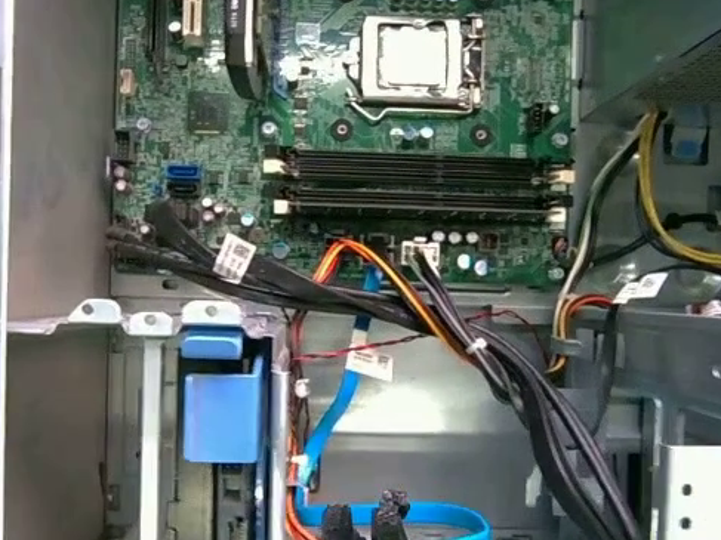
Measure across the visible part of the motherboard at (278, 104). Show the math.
Real size: about 24.3 cm
Edge pixels: (117, 98), (571, 115)
Size in pixels = sqrt((571 - 117)^2 + (115 - 98)^2) = 454 px
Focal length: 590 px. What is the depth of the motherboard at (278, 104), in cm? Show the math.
Distance from the camera = focal length * real size / size in pixels = 590 * 24.3 / 454 = 31.6 cm
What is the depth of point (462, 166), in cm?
30.8
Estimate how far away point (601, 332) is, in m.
0.28
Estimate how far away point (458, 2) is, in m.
0.31
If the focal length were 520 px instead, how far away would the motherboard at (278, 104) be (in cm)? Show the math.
Distance from the camera = focal length * real size / size in pixels = 520 * 24.3 / 454 = 27.8 cm
